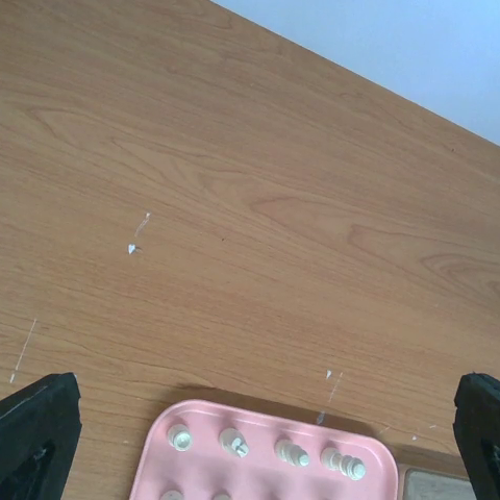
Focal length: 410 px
Prompt: How much higher or lower than the tool line is the pink tray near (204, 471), as seen by the wrist camera?
Response: Down by 21.3 cm

Prompt: Please report the left/right offset of the pink tray from the gripper.
Response: Left by 4.8 cm

Prompt: how much further forward from fingertips to the pink tray
Response: ~14.0 cm

